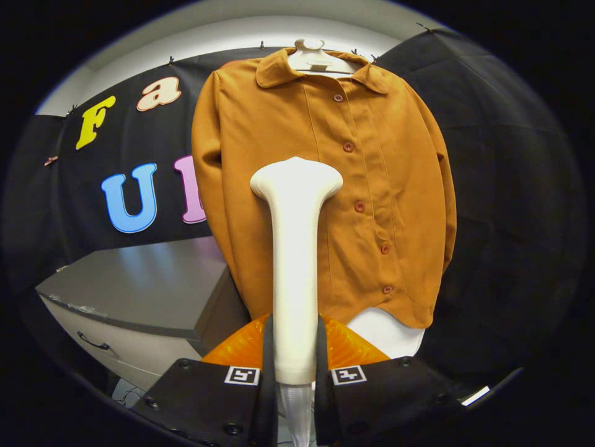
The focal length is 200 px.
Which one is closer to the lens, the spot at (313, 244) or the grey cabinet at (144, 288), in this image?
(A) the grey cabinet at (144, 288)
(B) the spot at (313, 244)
B
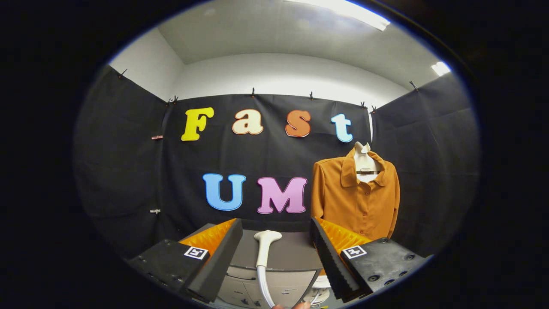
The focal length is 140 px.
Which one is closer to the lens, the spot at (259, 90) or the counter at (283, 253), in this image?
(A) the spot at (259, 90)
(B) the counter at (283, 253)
B
